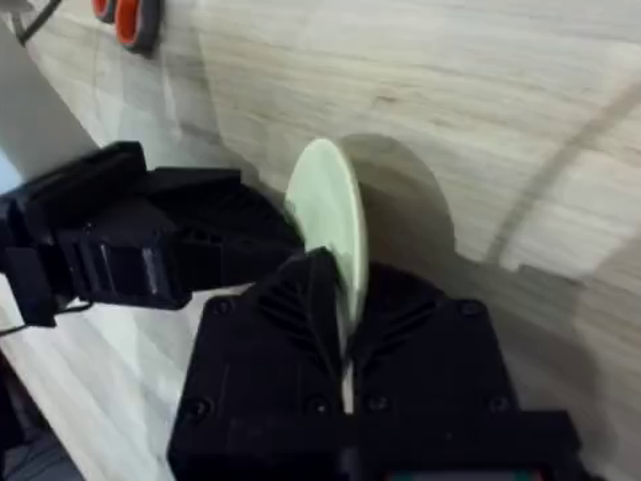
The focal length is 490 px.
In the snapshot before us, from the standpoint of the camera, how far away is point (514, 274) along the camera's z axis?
0.18 m

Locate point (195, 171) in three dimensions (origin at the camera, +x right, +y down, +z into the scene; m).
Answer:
(-0.070, -0.039, 0.276)

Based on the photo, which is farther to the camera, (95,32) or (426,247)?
(95,32)

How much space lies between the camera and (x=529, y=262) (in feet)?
0.59

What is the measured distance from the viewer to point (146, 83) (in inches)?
13.79

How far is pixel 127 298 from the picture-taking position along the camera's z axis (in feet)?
0.74

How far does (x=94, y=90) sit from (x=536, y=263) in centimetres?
37.6

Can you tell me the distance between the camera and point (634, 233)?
15.5 cm

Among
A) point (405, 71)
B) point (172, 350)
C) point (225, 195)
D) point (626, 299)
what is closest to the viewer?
point (626, 299)

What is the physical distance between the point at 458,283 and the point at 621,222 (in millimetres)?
66

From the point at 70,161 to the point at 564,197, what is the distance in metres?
0.23

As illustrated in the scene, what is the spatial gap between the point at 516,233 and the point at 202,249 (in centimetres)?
13.3

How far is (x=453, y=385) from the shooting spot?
0.12 m

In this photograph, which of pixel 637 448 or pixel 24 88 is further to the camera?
pixel 24 88

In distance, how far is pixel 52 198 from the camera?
0.710 ft

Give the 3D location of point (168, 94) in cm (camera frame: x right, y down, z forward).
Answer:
(-10.2, -9.9, 33.3)

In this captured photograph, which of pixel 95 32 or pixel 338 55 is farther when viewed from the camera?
pixel 95 32

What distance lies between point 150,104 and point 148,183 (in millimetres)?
113

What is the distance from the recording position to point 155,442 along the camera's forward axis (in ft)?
1.42

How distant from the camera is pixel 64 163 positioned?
248mm

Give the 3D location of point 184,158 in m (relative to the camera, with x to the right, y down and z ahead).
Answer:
(-0.090, -0.055, 0.331)

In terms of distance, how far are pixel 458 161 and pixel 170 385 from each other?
0.31 m

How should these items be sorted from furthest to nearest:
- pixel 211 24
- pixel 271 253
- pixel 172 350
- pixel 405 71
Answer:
pixel 172 350 > pixel 211 24 > pixel 271 253 > pixel 405 71
